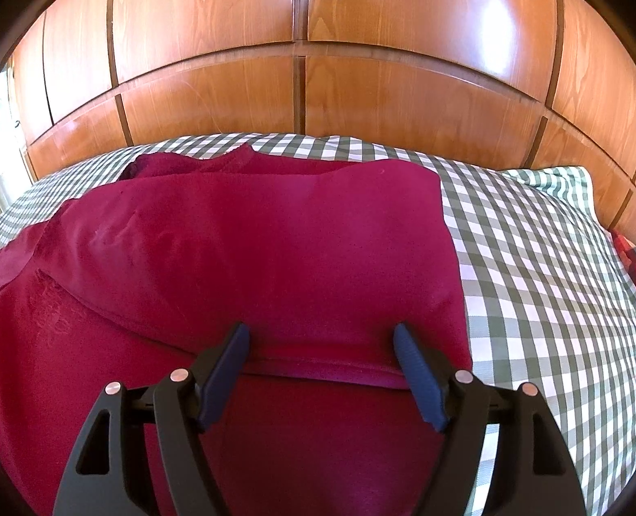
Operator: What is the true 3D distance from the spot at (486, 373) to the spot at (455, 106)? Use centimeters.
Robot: Around 34.9cm, point to point.
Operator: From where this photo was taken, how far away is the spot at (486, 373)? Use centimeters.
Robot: Roughly 10.9cm from the viewpoint.
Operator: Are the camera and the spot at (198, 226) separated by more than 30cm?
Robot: no
